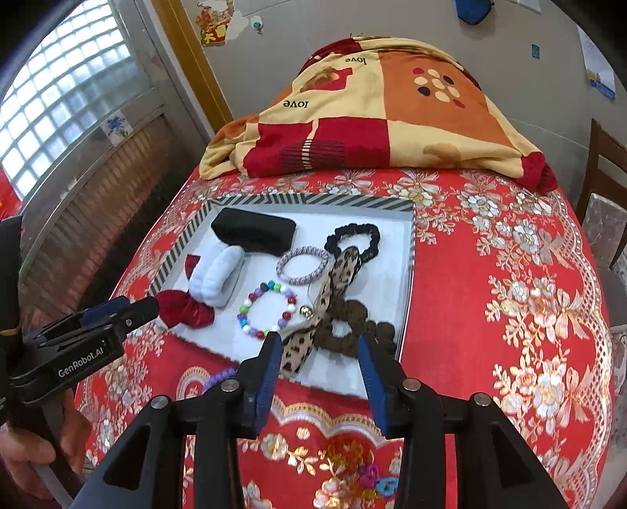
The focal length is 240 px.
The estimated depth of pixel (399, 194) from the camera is 0.326 m.
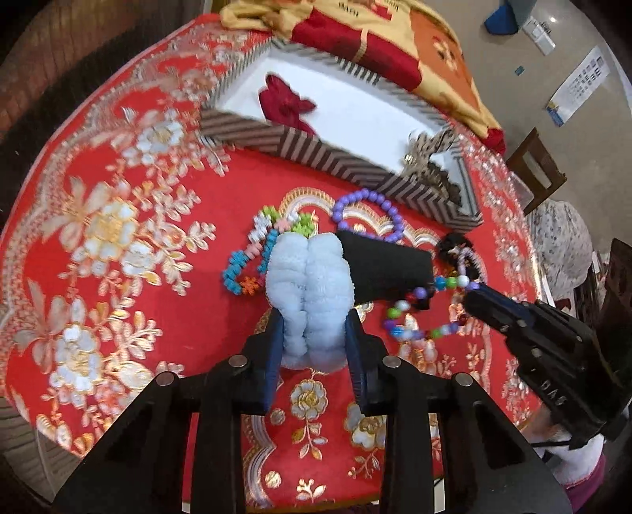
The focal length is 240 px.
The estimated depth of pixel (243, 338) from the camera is 0.154 m.
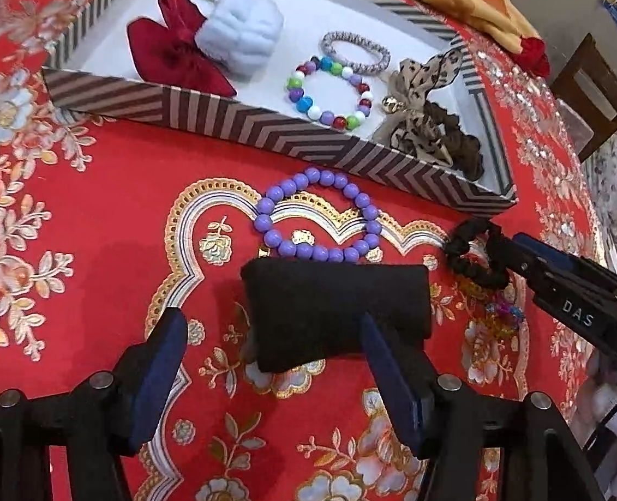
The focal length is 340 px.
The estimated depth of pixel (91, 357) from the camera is 0.128 m.
